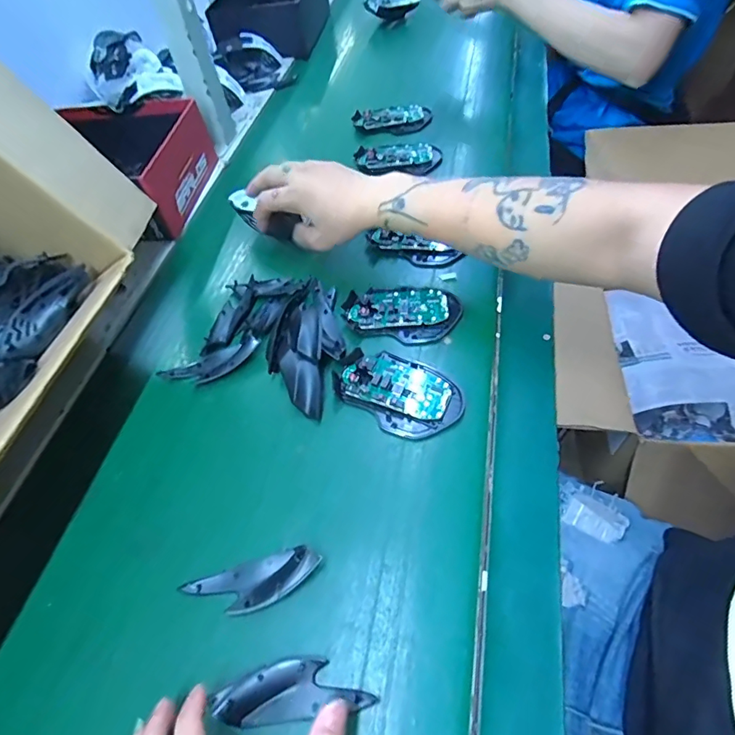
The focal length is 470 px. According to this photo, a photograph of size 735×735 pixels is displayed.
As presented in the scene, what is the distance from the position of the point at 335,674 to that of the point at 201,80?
709 millimetres

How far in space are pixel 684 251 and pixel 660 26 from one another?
20.23 inches

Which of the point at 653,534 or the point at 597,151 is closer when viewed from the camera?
the point at 653,534

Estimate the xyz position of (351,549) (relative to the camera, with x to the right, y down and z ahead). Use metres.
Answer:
(-0.012, 0.137, 0.353)

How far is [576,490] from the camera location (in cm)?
49.8

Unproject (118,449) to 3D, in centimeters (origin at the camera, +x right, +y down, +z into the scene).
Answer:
(-22.3, 7.4, 42.0)

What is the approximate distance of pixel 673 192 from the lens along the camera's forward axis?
327 mm

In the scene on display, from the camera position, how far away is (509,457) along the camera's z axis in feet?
1.297

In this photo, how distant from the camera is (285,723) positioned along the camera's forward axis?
0.291 metres

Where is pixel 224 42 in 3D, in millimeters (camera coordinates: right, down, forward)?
(-257, -586, 847)

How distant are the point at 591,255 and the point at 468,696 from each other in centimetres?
32.1

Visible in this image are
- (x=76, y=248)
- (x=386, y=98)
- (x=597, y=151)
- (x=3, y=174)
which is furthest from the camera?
(x=386, y=98)

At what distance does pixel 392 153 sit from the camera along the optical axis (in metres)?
0.640

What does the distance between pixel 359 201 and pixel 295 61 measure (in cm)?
61.8

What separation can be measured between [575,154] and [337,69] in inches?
19.13

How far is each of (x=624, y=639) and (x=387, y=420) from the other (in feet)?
0.913

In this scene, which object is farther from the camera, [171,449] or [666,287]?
[171,449]

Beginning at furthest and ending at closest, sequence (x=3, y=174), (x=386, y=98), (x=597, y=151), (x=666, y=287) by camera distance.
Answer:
(x=386, y=98)
(x=597, y=151)
(x=3, y=174)
(x=666, y=287)

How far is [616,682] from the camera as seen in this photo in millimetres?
385

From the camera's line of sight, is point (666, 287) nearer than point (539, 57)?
Yes

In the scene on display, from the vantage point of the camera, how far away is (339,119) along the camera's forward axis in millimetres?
951

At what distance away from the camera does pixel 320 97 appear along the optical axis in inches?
36.51

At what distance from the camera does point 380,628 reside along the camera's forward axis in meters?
0.322
